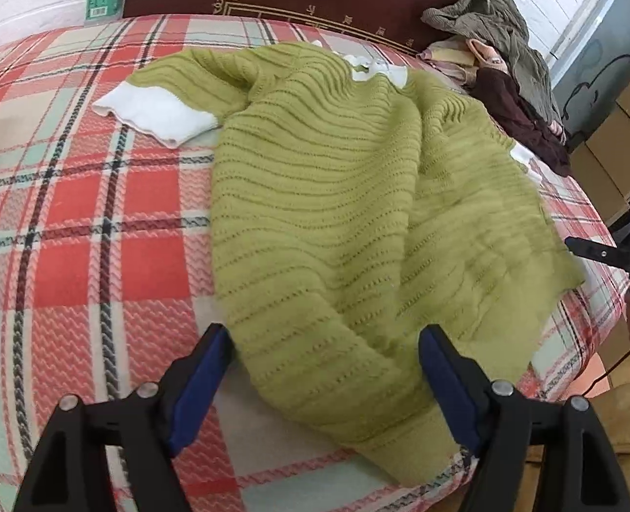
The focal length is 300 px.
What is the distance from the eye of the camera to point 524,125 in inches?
17.39

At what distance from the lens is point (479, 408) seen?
0.064 metres

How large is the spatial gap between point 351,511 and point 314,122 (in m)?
0.228

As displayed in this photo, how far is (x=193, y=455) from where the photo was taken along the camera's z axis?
3.53 inches

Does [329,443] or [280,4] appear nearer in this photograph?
[329,443]

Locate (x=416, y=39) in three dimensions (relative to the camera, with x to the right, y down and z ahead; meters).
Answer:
(0.203, -0.445, 0.475)

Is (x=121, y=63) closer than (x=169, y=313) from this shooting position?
No

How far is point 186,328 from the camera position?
0.117 metres

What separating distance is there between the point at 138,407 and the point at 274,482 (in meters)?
0.064

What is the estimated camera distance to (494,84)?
0.411 meters

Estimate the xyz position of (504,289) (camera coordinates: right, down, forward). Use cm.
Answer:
(12.5, 2.3, 16.9)

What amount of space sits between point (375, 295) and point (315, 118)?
137 millimetres

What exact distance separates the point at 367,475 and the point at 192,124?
0.226 m

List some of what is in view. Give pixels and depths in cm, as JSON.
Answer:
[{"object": "green knitted sweater", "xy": [361, 219], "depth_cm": 16.1}]

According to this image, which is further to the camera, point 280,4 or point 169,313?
point 280,4

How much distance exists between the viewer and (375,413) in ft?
0.332

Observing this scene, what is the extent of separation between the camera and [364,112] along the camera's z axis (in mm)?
232

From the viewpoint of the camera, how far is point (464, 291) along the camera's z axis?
15.6cm
